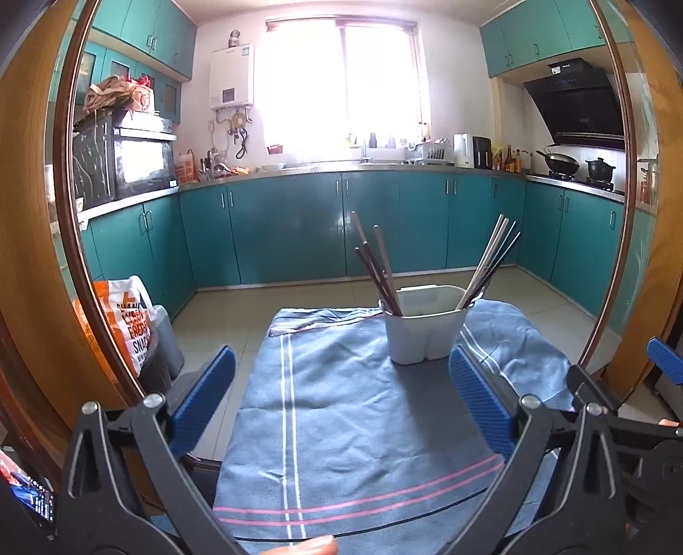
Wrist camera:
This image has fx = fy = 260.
From the camera, how far is the white plastic utensil holder at pixel <425, 327>? Use metres. No need to be exact.

It's roughly 0.3 m from the lens.

Between the soft blue-grey cloth at pixel <342, 427> and pixel <418, 275>, which is further from where the shot was taken?

Pixel <418, 275> is the farther one.

Is pixel <399, 408> nearer to the camera than pixel <235, 310>, or the other way round?

Pixel <399, 408> is closest.

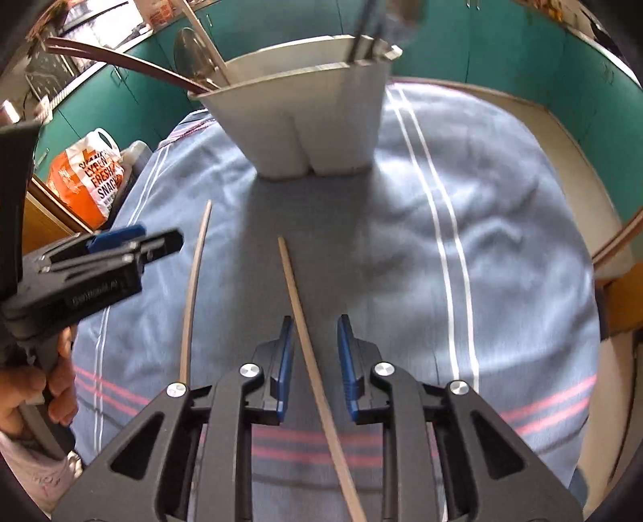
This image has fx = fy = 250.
From the camera, how far is pixel <291, 239>? Use metres. No need to be exact.

It's roughly 0.2 m from the lens.

Between the white utensil holder at pixel <314, 120> and pixel <224, 205>, which is further from where the shot was taken?

Pixel <224, 205> is the farther one.

Is pixel <248, 240> nearer to the camera than pixel <273, 312>, or the other way round?

Pixel <273, 312> is closest.

